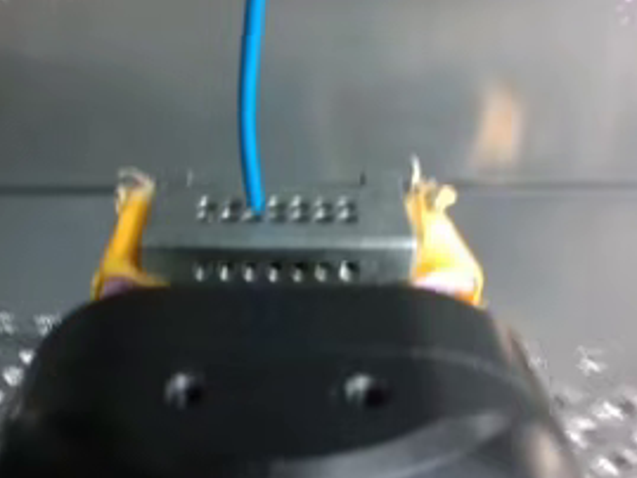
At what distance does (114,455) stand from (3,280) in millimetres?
232

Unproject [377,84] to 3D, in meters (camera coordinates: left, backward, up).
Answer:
(-0.017, -0.214, 0.046)

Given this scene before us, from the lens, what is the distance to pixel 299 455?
0.069 m

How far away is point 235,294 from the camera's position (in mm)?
90

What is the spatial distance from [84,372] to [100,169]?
0.181 m

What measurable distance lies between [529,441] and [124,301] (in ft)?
0.163

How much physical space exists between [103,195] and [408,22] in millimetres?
121

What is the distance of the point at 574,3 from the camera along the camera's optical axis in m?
0.195

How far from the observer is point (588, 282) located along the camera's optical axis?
0.217 meters

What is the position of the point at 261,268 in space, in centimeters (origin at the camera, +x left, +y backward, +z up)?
(1.0, -11.8, -0.5)

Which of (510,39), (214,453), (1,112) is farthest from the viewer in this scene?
(1,112)

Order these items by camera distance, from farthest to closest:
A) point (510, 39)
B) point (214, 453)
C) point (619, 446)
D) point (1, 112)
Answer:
point (1, 112) → point (619, 446) → point (510, 39) → point (214, 453)

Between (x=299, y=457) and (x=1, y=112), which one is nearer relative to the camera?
(x=299, y=457)

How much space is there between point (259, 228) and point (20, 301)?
0.629 feet

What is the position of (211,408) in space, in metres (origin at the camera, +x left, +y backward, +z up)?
(0.011, -0.073, -0.018)

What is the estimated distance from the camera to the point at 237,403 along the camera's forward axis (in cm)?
7.4

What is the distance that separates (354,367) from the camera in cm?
7.9

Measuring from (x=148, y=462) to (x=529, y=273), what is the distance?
0.172 metres

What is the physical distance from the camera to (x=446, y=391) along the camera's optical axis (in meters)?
0.076

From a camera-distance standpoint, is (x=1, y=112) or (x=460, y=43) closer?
(x=460, y=43)

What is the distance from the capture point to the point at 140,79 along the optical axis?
23.3 cm

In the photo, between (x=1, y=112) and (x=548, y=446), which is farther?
(x=1, y=112)

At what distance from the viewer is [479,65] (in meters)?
0.206
